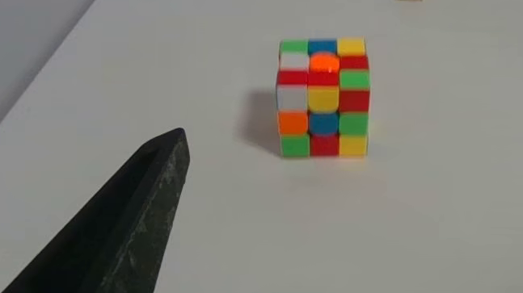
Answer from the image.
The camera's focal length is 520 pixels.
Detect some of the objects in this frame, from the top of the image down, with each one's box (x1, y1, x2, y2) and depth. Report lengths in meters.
1. colorful rubik's cube: [276, 38, 370, 157], 0.303 m
2. green object: [340, 69, 369, 90], 0.308 m
3. green object: [339, 112, 368, 136], 0.320 m
4. green object: [280, 135, 310, 157], 0.331 m

